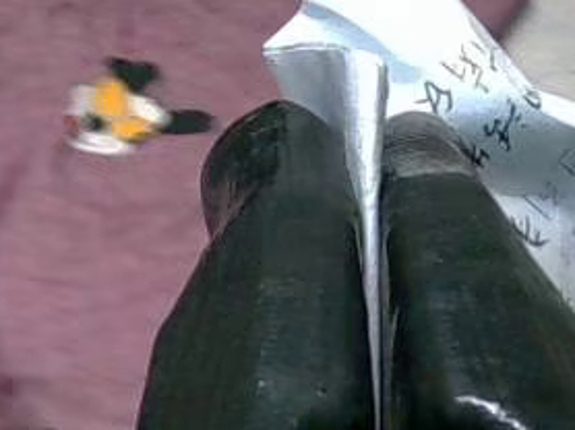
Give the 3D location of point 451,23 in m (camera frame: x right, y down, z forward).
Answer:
(0.021, -0.025, 0.108)

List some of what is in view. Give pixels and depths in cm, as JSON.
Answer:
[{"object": "crumpled white printed paper", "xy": [547, 189], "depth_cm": 11.6}]

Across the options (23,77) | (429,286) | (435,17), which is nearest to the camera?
(429,286)

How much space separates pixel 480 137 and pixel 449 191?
39mm

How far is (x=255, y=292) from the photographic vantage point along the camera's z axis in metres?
0.06

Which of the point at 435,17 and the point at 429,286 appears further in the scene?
the point at 435,17

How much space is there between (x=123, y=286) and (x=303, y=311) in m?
0.53

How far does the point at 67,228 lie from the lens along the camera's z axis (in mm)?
619

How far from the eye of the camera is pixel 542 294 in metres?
0.07

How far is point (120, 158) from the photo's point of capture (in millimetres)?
688

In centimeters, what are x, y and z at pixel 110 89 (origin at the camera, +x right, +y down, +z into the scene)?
(-16.1, -11.4, 76.0)

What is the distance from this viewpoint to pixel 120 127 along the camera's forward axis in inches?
28.34

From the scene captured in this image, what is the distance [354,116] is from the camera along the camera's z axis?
0.270 ft

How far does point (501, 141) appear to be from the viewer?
0.366 ft

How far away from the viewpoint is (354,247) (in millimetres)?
69

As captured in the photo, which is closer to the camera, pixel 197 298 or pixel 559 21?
pixel 197 298

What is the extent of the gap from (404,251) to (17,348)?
19.77 inches

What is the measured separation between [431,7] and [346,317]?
0.188 feet
